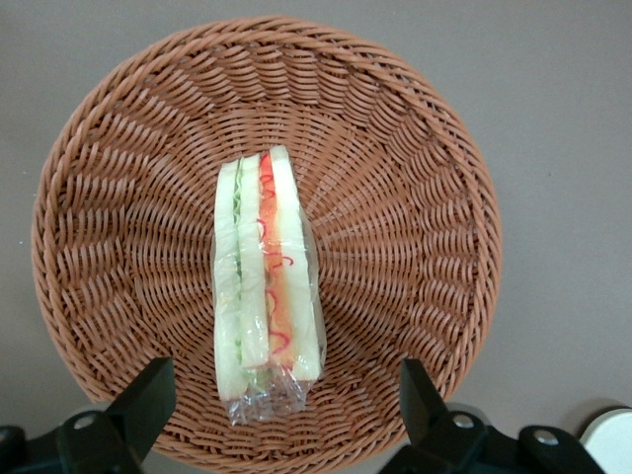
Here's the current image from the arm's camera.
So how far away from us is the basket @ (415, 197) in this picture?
274 mm from the camera.

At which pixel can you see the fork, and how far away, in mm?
I don't see any fork in this image.

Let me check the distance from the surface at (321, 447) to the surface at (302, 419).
That's roughly 24 mm.

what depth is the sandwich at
Estimated at 181 mm.

